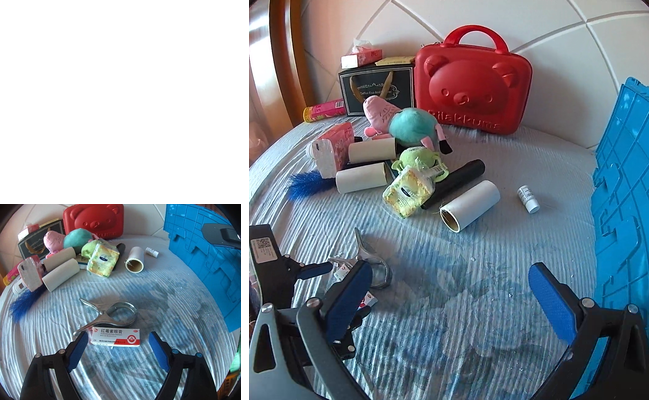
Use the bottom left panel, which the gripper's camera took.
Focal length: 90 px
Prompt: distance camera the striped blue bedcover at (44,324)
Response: Somewhere near 0.149 metres.

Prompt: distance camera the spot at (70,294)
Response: Somewhere near 0.193 metres.

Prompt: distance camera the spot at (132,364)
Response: Somewhere near 0.123 metres.

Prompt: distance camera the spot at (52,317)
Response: Somewhere near 0.160 metres.

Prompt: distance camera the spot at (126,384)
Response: Somewhere near 0.104 metres.

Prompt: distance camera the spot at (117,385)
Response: Somewhere near 0.104 metres.

